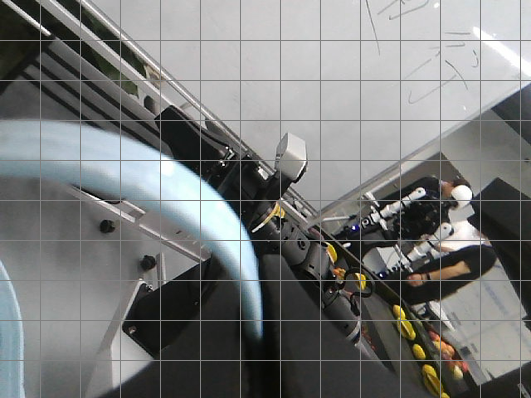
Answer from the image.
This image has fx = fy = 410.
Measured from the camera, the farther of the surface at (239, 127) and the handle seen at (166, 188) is the surface at (239, 127).
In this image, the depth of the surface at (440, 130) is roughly 1148 mm.
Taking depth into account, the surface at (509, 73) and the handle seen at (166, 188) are 1239 mm apart.
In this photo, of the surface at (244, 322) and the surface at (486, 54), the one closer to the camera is the surface at (244, 322).
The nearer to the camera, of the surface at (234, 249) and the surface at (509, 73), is the surface at (234, 249).
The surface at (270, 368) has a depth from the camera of 80 mm.
